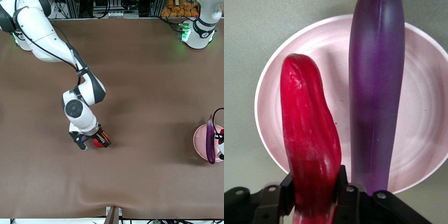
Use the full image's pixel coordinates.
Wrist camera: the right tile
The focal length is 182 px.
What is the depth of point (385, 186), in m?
0.173
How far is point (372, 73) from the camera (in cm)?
12.0
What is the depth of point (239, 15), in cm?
16.9
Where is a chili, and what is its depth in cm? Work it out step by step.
Pixel: (309, 149)
Opposite edges: (284, 142), (337, 134)
Size in the image = sqrt((337 - 284)^2 + (142 - 134)^2) = 54 px
Actual size: about 3.6 cm
Distance from the camera = focal length * actual size / size in the image = 182 * 3.6 / 54 = 12.1 cm
